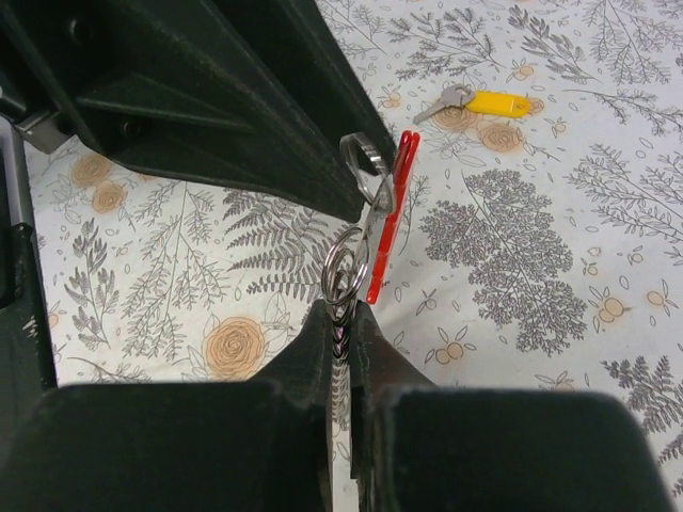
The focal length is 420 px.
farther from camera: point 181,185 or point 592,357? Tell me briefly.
Seen from the camera, of point 181,185 and point 592,357 the further one is point 181,185.

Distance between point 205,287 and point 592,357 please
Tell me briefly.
The distance from point 205,287 to point 592,357 is 24.0 centimetres.

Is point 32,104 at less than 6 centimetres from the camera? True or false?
False

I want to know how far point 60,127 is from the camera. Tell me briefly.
From the viewpoint of this photo, point 60,127 is 12.0 centimetres away.

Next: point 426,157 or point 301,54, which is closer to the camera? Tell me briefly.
For point 426,157 versus point 301,54, closer to the camera is point 301,54.

